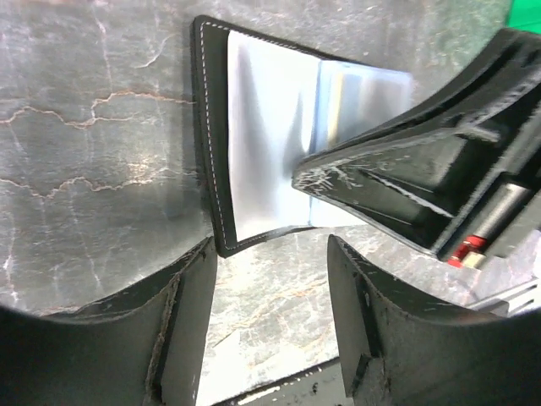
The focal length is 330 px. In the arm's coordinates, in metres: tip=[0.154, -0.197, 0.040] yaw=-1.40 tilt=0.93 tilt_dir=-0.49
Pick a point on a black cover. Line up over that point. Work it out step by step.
Black cover: pixel (211, 31)
Spot straight below the gripper: (239, 236)
Offset right in the image ≈ -0.015 m
Offset up in the image ≈ 0.093 m
Image right, in the arm's axes = (cos(yaw), sin(yaw)) = (cos(-1.40), sin(-1.40)) = (0.170, -0.985)
Image up, in the arm's axes = (-sin(yaw), cos(yaw)) = (0.985, 0.170)
Move = offset right × image right + offset up × image up = -0.015 × (0.170, -0.985) + 0.093 × (0.985, 0.170) = (0.089, 0.031) m
Target = tip + move = (0.154, -0.197) + (0.089, 0.031) = (0.243, -0.166) m
Distance to move = √(0.089² + 0.031²) = 0.094 m
Lined up before the move (within 0.02 m)? 0.094 ≥ 0.02, so no
